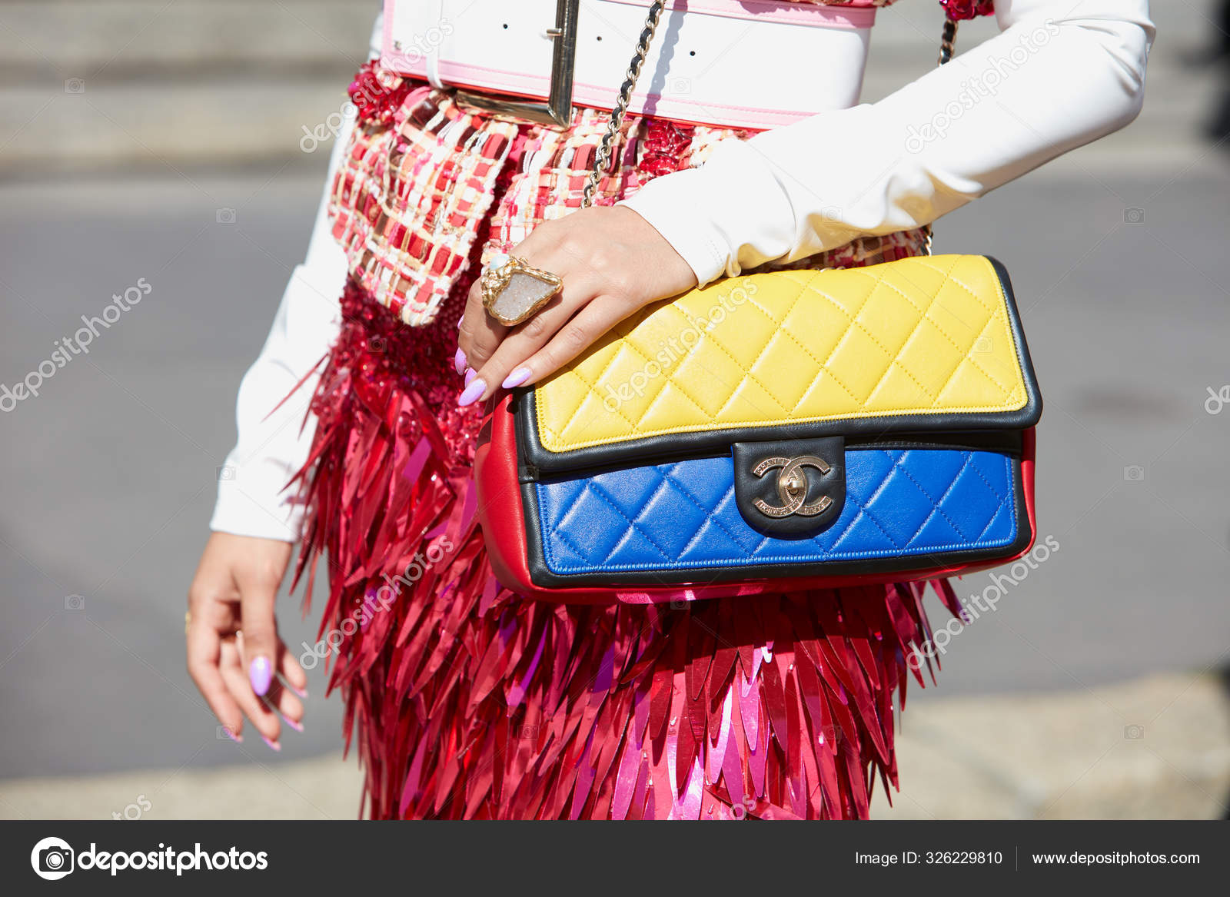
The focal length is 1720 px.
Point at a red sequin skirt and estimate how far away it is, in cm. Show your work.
Location: (570, 669)
Edges: (304, 496), (895, 786)
Size in the image = √((895 - 304)² + (786 - 496)²) = 658 px
Actual size ≈ 38.6 cm
Depth = focal length × actual size / size in the image = 1720 × 38.6 / 658 = 100.9 cm
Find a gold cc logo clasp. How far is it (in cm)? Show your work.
Location: (792, 486)
Edges: (766, 458), (818, 513)
Size in the image = √((818 - 766)² + (513 - 458)²) = 76 px
Actual size ≈ 4.1 cm
Depth = focal length × actual size / size in the image = 1720 × 4.1 / 76 = 92.8 cm
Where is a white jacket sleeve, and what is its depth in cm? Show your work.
Location: (276, 382)
Edges: (246, 533), (379, 20)
Size in the image = √((379 - 246)² + (533 - 20)²) = 530 px
Actual size ≈ 34.9 cm
Depth = focal length × actual size / size in the image = 1720 × 34.9 / 530 = 113.3 cm
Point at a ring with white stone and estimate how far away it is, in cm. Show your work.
Location: (516, 289)
Edges: (483, 290), (563, 288)
Size in the image = √((563 - 483)² + (290 - 288)²) = 80 px
Actual size ≈ 3.9 cm
Depth = focal length × actual size / size in the image = 1720 × 3.9 / 80 = 83.8 cm
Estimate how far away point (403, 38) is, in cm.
102.4
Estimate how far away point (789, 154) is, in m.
0.892
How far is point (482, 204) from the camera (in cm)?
95.6
